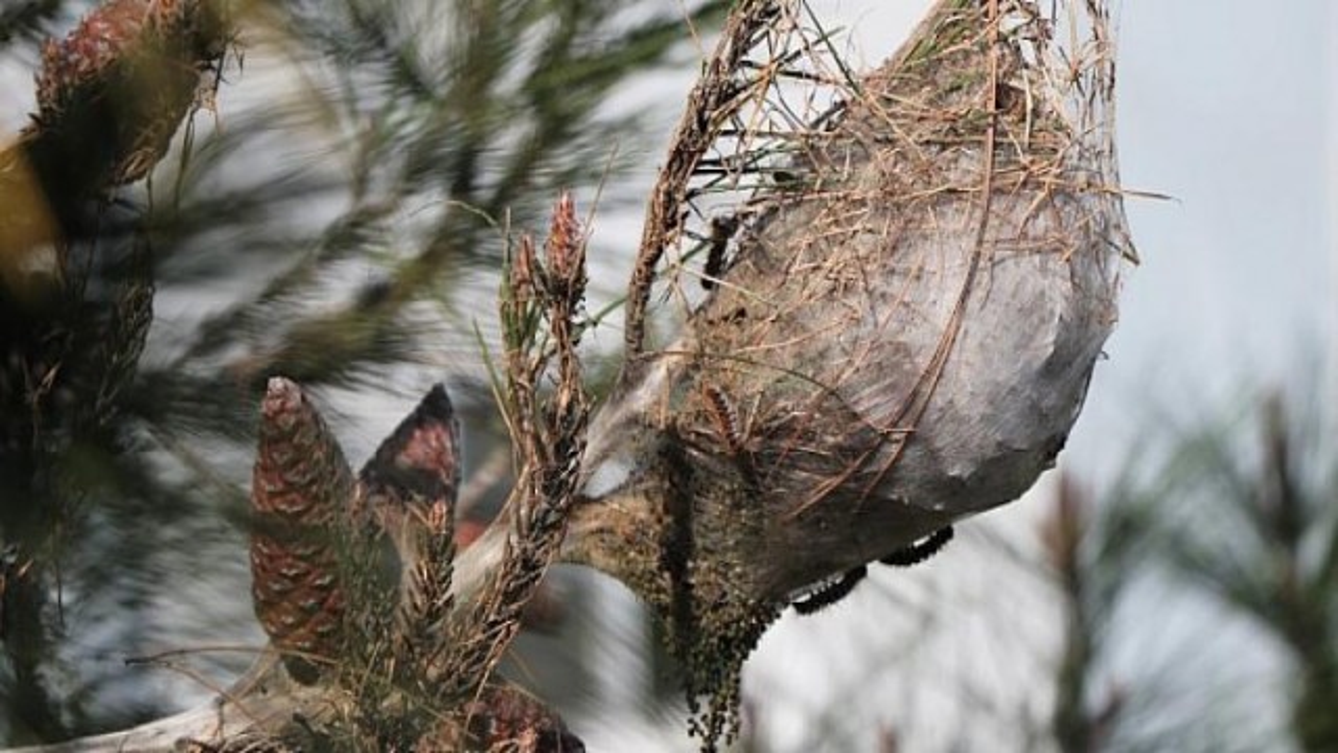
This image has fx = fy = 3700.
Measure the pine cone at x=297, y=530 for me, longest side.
83 millimeters
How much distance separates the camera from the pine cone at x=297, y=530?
1001 millimeters
